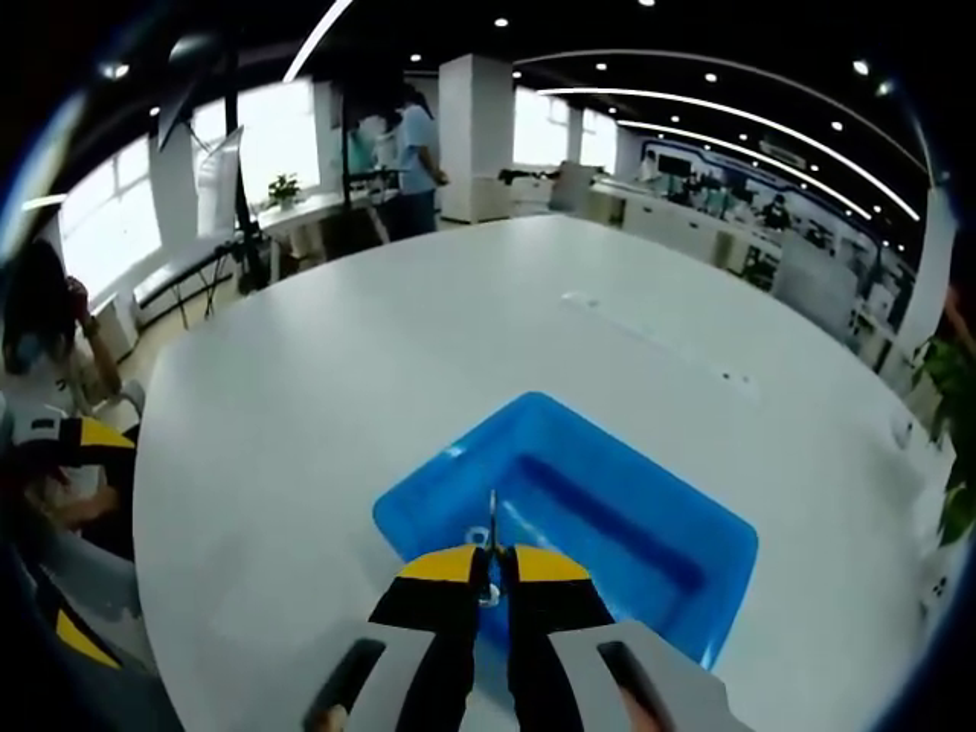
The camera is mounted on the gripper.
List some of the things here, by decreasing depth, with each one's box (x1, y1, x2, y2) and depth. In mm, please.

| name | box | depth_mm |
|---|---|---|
| green potted plant | [268, 174, 300, 209] | 1952 |
| white desk | [590, 178, 781, 271] | 1794 |
| white desk | [258, 191, 375, 284] | 1446 |
| blue plastic tray | [374, 392, 758, 668] | 161 |

